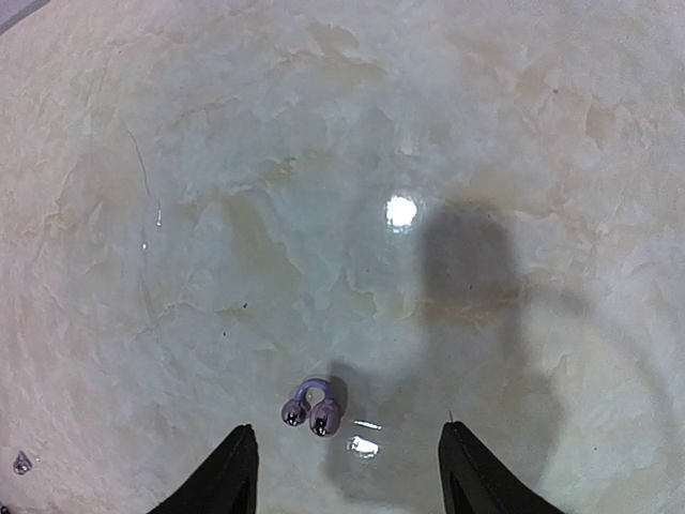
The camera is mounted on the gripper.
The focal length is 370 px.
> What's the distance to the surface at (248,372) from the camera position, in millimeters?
178 mm
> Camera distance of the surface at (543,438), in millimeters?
145 mm
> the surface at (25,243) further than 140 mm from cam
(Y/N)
Y
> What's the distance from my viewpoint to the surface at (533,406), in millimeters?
146 mm
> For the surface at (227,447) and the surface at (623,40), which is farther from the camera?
The surface at (623,40)
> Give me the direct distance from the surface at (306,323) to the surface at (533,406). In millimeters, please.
116 mm
